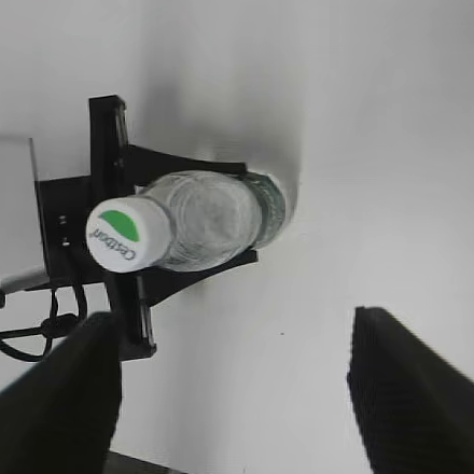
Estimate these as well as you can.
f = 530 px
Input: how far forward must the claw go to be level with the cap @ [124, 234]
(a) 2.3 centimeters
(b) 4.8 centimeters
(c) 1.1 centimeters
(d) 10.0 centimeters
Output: (d)
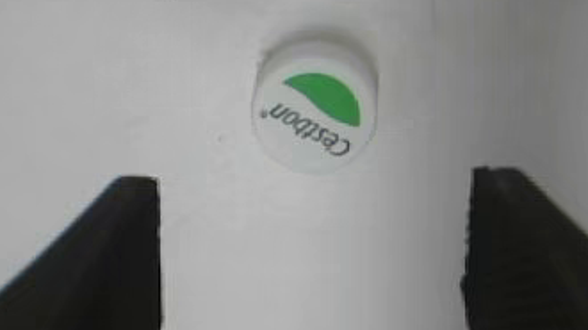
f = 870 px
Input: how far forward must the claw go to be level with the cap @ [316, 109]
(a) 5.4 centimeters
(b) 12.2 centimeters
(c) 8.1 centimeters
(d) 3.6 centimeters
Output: (c)
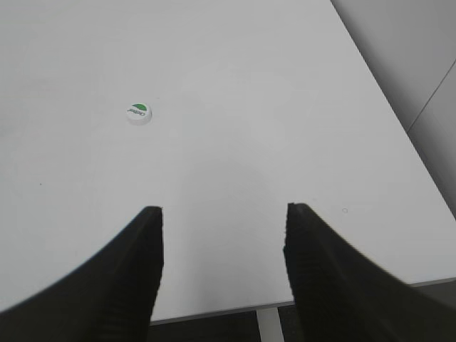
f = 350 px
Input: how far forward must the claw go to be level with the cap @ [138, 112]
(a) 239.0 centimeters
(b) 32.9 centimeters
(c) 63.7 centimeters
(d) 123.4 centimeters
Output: (b)
